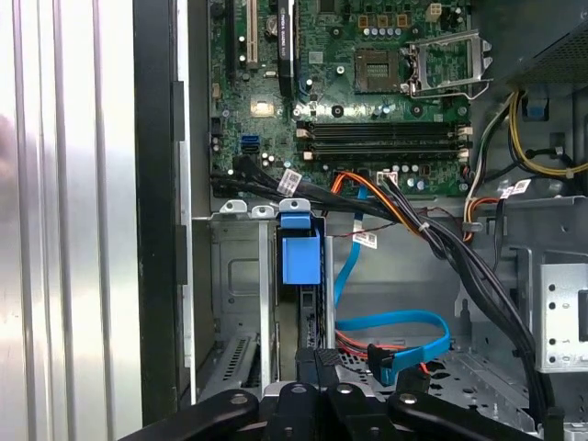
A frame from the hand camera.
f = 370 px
1. Taking the disk at <300, 258> as the reference, how far behind it is the point at <480, 319> in depth? Tell me briefly.
The point at <480, 319> is 3.9 inches farther back.
2. Estimate how far from the lens the point at <401, 326> is. Tell me briefly.
Somewhere near 14.4 inches.
3. Now determine: the point at <532, 378> or the point at <513, 265>, which is farther from the camera? Tell me briefly.
The point at <513, 265>, I'd say.
4. How far is the point at <192, 394> from me, looking through this camera? Tell me briefly.
7.7 inches from the camera.
5. Along the viewing direction, how far away is the point at <264, 369>? Tell me briefly.
The point at <264, 369> sits about 8.2 inches away.
